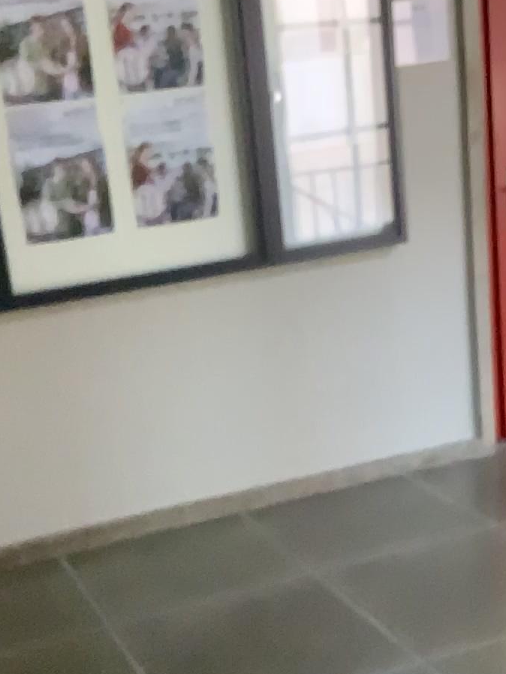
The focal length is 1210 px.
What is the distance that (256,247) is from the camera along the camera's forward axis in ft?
14.0

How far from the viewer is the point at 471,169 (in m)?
4.57

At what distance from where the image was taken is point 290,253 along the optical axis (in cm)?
431

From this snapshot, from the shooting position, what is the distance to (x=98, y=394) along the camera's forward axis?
4.18 meters

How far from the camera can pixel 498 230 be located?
185 inches

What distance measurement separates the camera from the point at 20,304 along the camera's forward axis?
13.2 feet

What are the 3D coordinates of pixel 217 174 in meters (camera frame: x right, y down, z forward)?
(-0.12, -0.55, 4.19)

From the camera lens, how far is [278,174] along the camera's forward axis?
4245 millimetres

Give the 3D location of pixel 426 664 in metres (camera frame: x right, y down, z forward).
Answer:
(0.45, 0.86, 3.14)

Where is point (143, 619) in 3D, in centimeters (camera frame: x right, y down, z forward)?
(-32, 84, 355)

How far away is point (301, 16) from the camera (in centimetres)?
421

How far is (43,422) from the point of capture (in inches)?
162
